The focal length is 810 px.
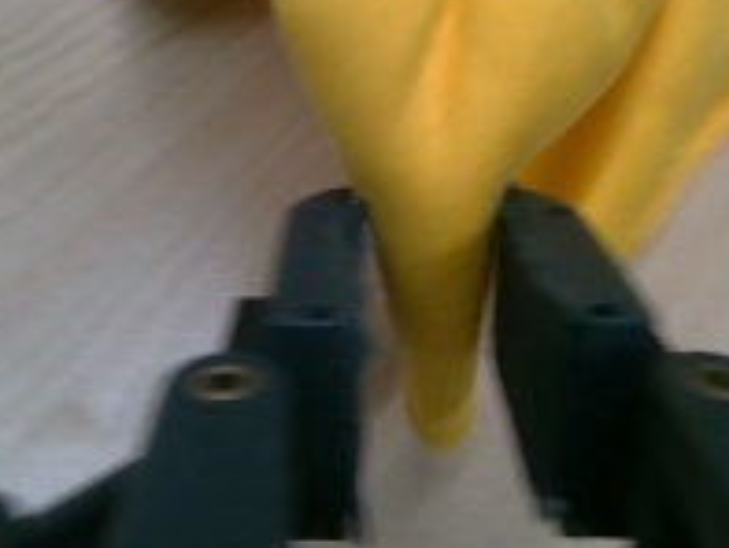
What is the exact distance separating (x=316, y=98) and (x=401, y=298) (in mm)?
28

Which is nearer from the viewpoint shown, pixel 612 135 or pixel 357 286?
pixel 357 286

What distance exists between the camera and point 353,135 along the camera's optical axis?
9.4 centimetres

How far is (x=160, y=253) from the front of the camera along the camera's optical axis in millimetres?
143

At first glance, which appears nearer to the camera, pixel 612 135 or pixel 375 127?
pixel 375 127

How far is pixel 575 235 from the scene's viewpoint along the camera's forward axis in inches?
3.59

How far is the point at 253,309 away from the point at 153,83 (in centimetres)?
8.8

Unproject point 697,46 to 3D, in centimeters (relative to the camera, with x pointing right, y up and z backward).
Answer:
(4.9, 3.3, -11.7)

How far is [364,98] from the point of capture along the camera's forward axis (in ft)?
0.299

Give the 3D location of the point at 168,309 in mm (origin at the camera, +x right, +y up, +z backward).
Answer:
(-34, -6, -140)

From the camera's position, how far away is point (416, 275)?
3.93 inches

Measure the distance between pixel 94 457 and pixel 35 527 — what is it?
6.9cm

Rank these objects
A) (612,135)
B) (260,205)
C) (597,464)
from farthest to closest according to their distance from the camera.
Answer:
(260,205) > (612,135) > (597,464)

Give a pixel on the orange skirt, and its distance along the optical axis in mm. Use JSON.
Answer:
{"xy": [486, 116], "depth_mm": 92}

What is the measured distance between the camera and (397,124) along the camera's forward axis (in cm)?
9.2

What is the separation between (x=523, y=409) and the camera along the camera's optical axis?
0.089 m

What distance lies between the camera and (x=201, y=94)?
0.515 ft

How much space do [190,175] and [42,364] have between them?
0.043 metres
